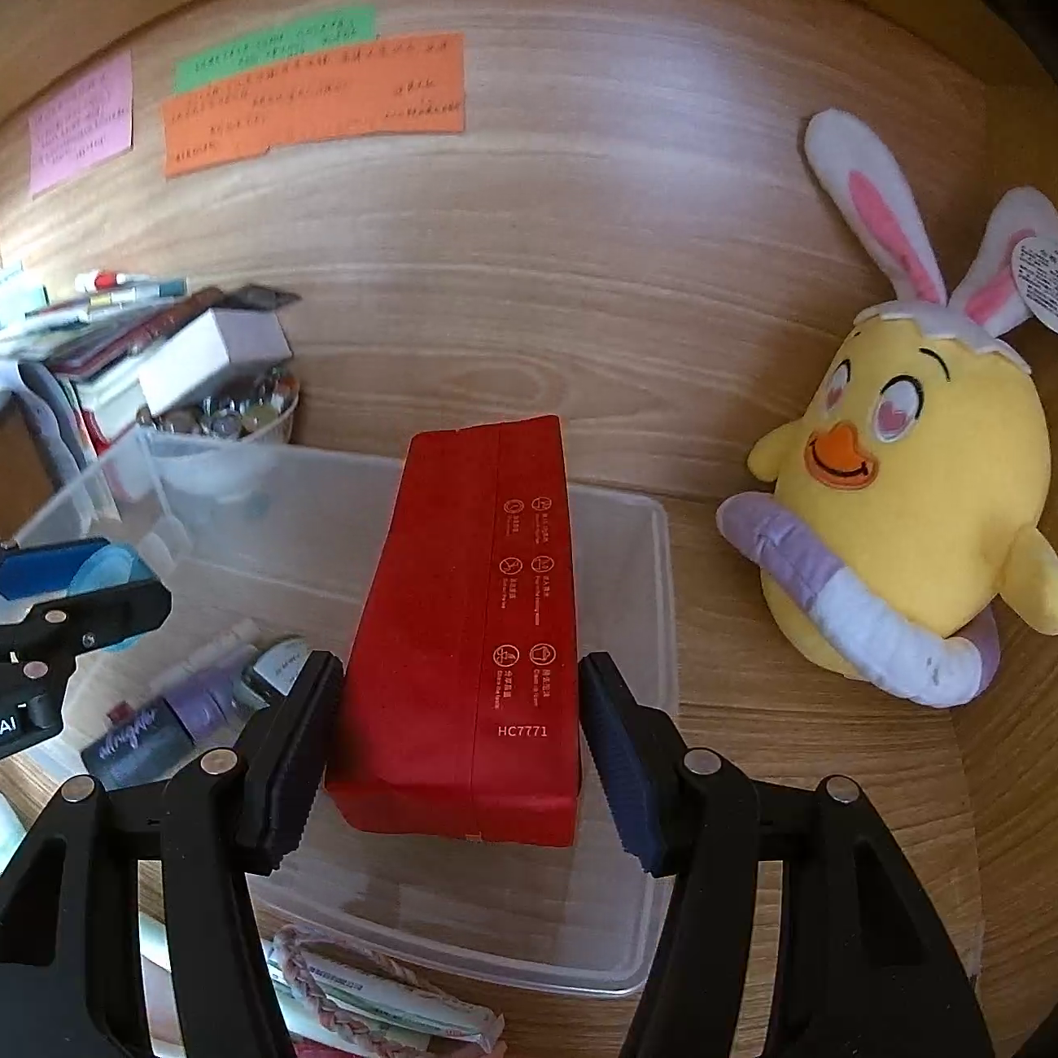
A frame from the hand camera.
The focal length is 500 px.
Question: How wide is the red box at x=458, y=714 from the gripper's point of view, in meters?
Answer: about 0.051 meters

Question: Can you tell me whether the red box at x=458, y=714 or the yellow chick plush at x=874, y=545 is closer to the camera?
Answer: the red box

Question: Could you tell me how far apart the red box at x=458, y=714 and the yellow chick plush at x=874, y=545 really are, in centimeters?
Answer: about 16.2 centimeters

